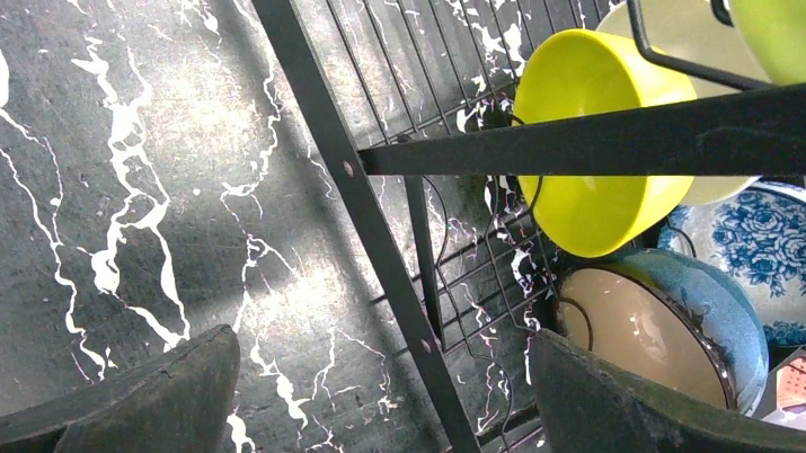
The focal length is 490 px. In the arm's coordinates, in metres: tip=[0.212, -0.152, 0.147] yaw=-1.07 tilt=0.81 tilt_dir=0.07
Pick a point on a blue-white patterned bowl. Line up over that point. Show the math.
Blue-white patterned bowl: pixel (772, 236)
Spot straight below the gripper: (289, 272)
Offset right in the image ≈ 0.325 m
Offset up in the image ≈ 0.016 m
Image right, in the arm's axes = (cos(yaw), sin(yaw)) = (cos(-1.07), sin(-1.07)) = (0.480, -0.877)
Image up, in the arm's axes = (-sin(yaw), cos(yaw)) = (0.877, 0.480)
Move = offset right * image right + offset up * image up = 0.325 * (0.480, -0.877) + 0.016 * (0.877, 0.480) = (0.170, -0.277) m
Target = tip + move = (0.212, -0.152) + (0.170, -0.277) = (0.382, -0.429) m
Distance to move = sqrt(0.170^2 + (-0.277)^2) = 0.325 m
Lined up to begin with (within 0.02 m)? 0.325 >= 0.02, so no
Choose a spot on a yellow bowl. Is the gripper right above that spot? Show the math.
Yellow bowl: pixel (590, 76)
Spot straight below the gripper: (289, 272)
Offset right in the image ≈ 0.153 m
Offset up in the image ≈ 0.106 m
Image right, in the arm's axes = (cos(yaw), sin(yaw)) = (cos(-1.07), sin(-1.07)) = (0.480, -0.877)
Image up, in the arm's axes = (-sin(yaw), cos(yaw)) = (0.877, 0.480)
Move = offset right * image right + offset up * image up = 0.153 * (0.480, -0.877) + 0.106 * (0.877, 0.480) = (0.166, -0.083) m
Target = tip + move = (0.212, -0.152) + (0.166, -0.083) = (0.378, -0.235) m
Distance to move = sqrt(0.166^2 + (-0.083)^2) = 0.186 m
Lined up (within 0.02 m)? 0.186 >= 0.02, so no
